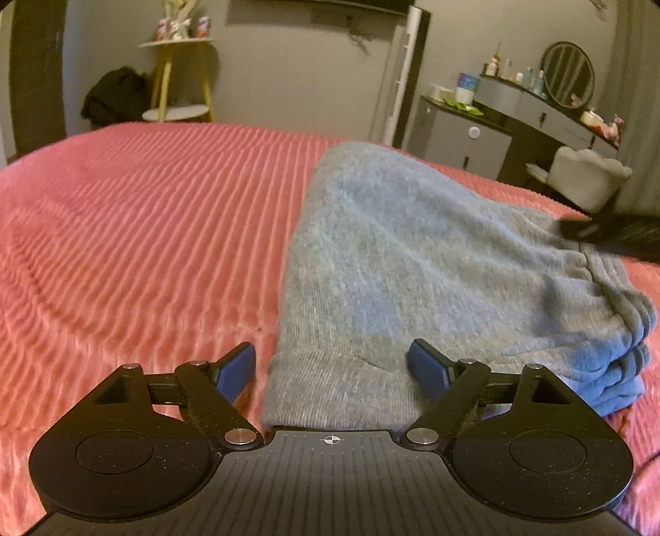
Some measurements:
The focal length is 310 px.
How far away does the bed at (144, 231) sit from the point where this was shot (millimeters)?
243
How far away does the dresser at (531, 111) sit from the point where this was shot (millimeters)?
1103
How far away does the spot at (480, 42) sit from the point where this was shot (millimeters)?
1168
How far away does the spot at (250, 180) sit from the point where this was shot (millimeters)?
342
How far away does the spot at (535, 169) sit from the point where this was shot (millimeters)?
1286
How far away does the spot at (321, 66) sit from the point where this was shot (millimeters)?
1426
